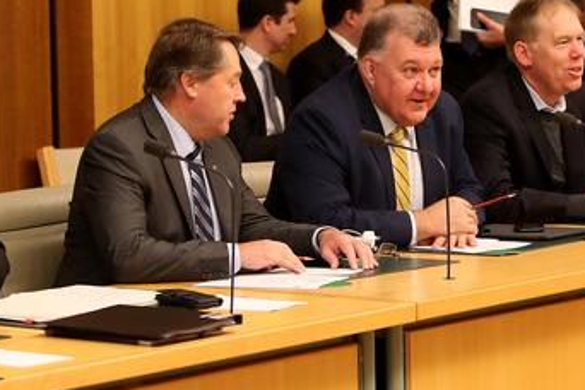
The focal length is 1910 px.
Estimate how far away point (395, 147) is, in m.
4.625
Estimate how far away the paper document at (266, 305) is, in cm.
396.1
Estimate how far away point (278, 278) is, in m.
4.391
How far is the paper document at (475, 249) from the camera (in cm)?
502.0
